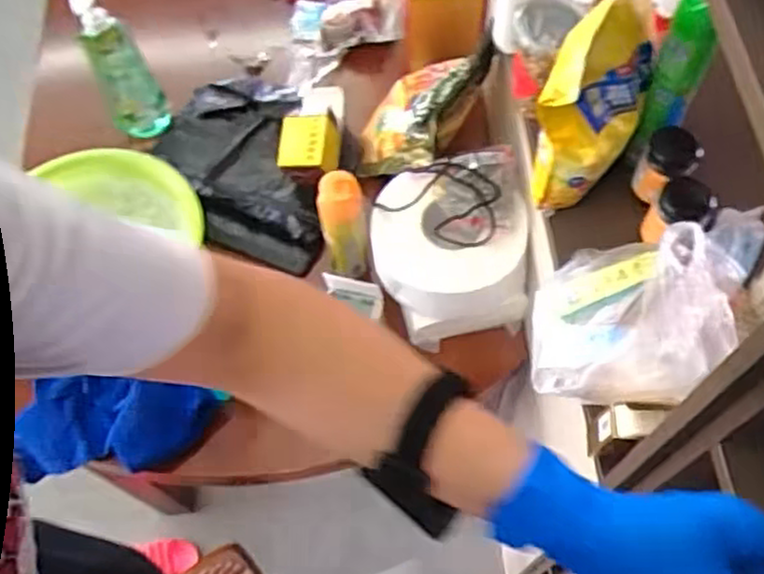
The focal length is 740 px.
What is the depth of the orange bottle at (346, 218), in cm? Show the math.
Endpoints: (335, 170), (353, 278)
Actual size ≈ 16.4 cm
Apparent size = sqrt((353 - 335)^2 + (278 - 170)^2) = 109 px
Depth = focal length * actual size / apparent size = 740 * 16.4 / 109 = 111.3 cm
